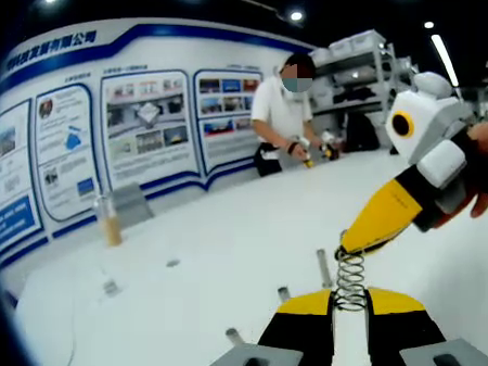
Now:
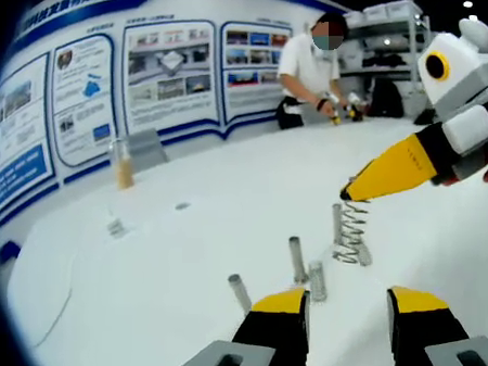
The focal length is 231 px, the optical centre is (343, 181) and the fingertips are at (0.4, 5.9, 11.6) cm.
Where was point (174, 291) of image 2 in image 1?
[174, 346]
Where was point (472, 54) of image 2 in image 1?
[431, 104]
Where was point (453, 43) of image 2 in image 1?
[413, 99]
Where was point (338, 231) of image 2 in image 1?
[334, 282]
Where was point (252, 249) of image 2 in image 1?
[243, 300]
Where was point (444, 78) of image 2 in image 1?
[409, 135]
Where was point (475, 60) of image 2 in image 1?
[434, 107]
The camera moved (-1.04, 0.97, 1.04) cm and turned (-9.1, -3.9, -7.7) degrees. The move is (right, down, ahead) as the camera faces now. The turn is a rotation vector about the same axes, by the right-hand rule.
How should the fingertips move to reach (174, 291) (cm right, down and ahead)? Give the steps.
Same point in image 1: (174, 346)
Lens distortion: too large to triangulate
Estimated depth: about 20.0 cm
Right of the camera: about -20.7 cm
Down from the camera: about 13.4 cm
Offset = (right, down, depth) - fingertips = (-20.7, 13.4, 20.0) - (0.4, 5.9, 11.6) = (-21.1, 7.5, 8.4) cm
If I closed now, would that point be between the fingertips? no
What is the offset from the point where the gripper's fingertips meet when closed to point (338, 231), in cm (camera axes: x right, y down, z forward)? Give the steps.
Same point in image 1: (334, 282)
Lens distortion: small
With the camera's turn undone = (334, 282) rotated by (9.1, 3.9, 7.7) degrees = (339, 240)
Parallax in y = 240 - 231 = 9 px, too small to triangulate
Estimated depth: about 30.1 cm
Right of the camera: about -0.6 cm
Down from the camera: about 6.7 cm
Offset = (right, down, depth) - fingertips = (-0.6, 6.7, 30.1) - (0.4, 5.9, 11.6) = (-1.0, 0.8, 18.5) cm
If I closed now, would that point be between the fingertips? no
